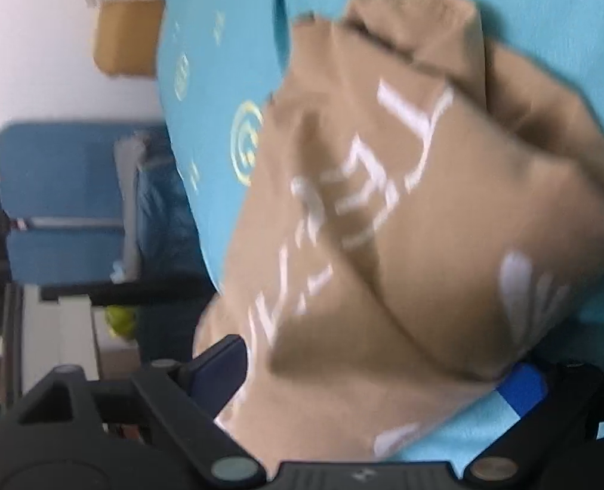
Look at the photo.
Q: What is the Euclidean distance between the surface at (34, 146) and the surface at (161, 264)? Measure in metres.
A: About 0.613 m
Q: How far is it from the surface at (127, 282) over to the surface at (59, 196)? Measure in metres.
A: About 0.662 m
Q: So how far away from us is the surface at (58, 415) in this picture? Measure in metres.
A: About 0.080 m
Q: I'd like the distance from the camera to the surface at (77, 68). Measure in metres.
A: About 1.178 m
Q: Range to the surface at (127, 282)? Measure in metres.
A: About 0.954 m
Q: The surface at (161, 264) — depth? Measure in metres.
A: About 1.231 m
